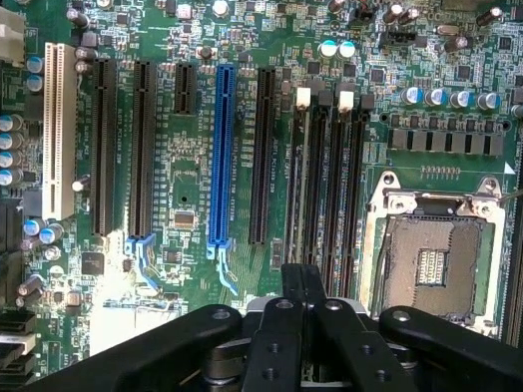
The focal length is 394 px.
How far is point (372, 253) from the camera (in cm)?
21.0
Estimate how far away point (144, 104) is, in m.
0.193
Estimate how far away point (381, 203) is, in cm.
20.8
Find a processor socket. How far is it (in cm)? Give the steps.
Position in the image: (435, 253)
Edges: (364, 248), (500, 256)
Span in the image = √((500 - 364)² + (256 - 248)²) = 136 px
Real span ≈ 7.6 cm
Depth = focal length × real span / span in the image = 394 × 7.6 / 136 = 22.0 cm
